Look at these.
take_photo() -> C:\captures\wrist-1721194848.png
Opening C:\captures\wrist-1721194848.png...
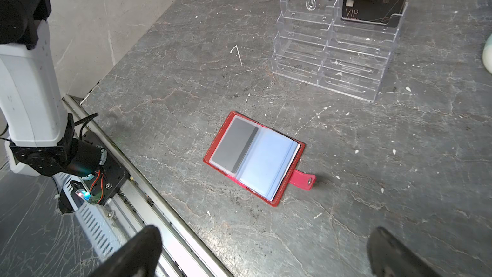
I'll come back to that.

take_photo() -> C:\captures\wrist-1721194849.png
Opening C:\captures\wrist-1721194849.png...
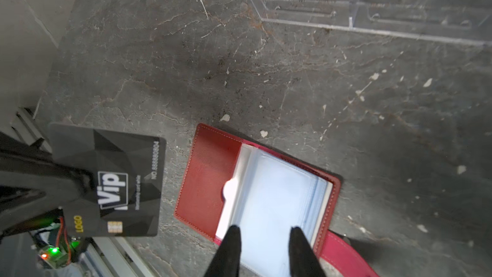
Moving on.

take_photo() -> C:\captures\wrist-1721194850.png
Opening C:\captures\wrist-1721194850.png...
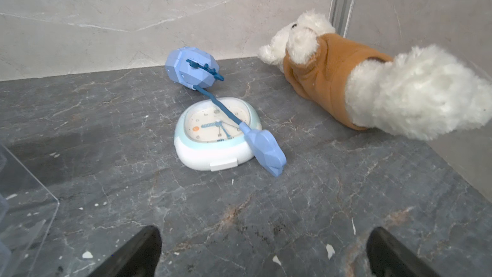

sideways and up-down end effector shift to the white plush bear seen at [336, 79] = 9 cm right; 1 cm up
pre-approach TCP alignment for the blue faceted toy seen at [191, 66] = 10 cm left; 1 cm up
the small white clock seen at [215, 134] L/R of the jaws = left
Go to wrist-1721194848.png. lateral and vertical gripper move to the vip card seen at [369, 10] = 16 cm right; 7 cm up
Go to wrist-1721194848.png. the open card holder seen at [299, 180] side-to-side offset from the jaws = 5 cm right
